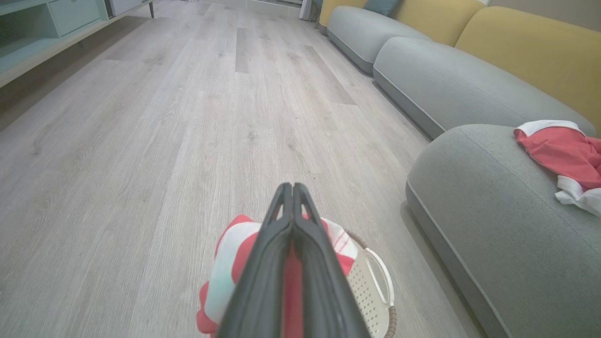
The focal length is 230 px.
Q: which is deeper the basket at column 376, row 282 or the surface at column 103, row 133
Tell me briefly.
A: The surface at column 103, row 133, by depth.
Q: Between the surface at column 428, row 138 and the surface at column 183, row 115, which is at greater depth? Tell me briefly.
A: The more distant is the surface at column 428, row 138.
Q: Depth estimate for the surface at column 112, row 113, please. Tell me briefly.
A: Close to 93.2 centimeters.
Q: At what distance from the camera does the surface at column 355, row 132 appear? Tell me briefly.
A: About 117.2 centimeters.
